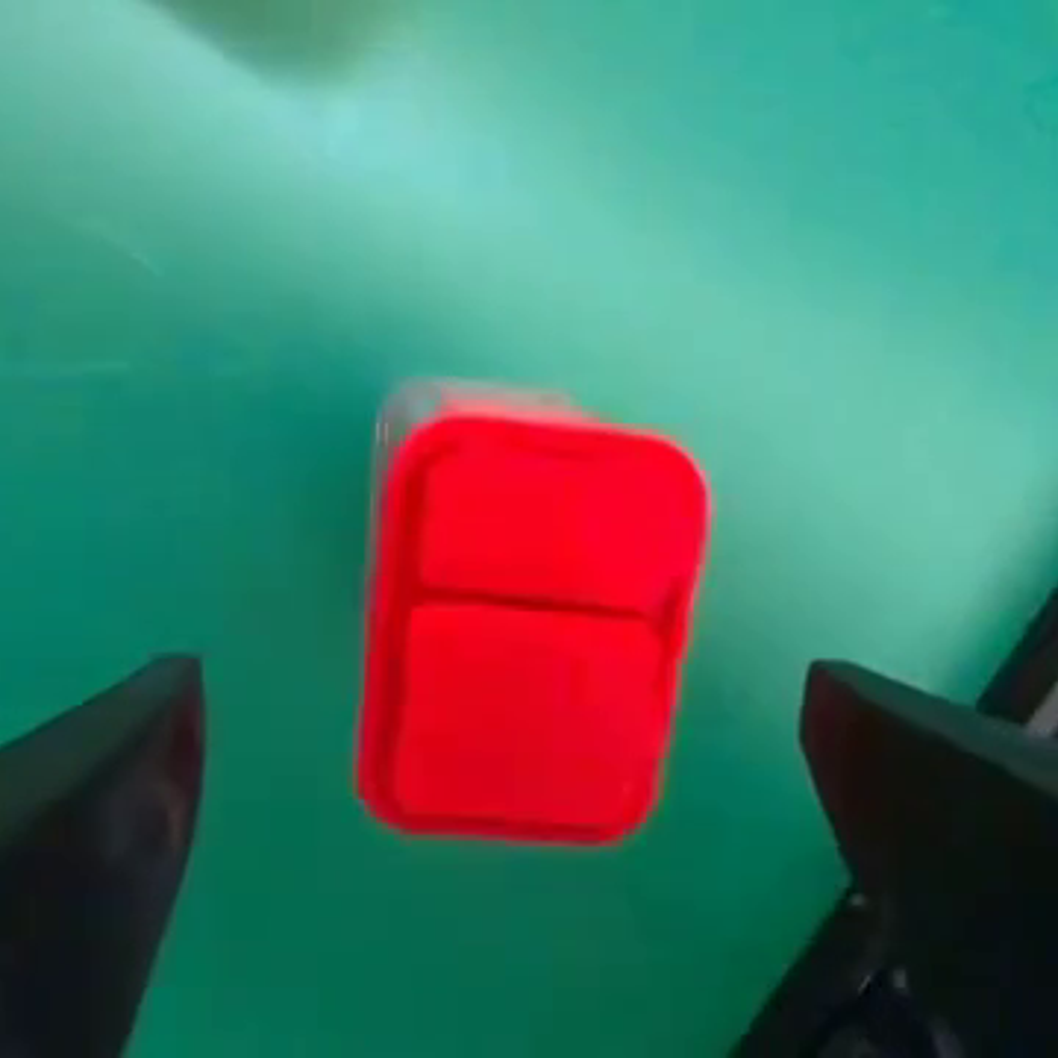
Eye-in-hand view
Compared to 10 centimeters, is the red lid at (539, 545) wider? Return a boolean.
False
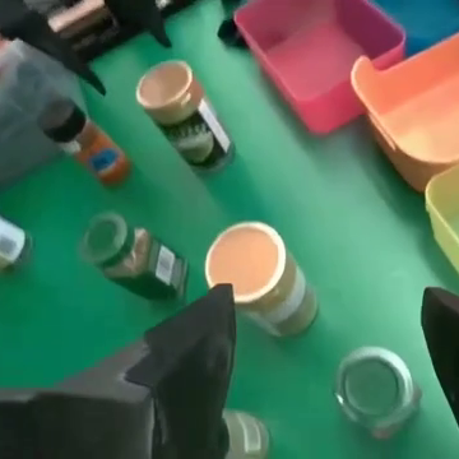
Compared to 8 centimeters, is the tan-topped jar at (170, 94) wider? Return a boolean.
False
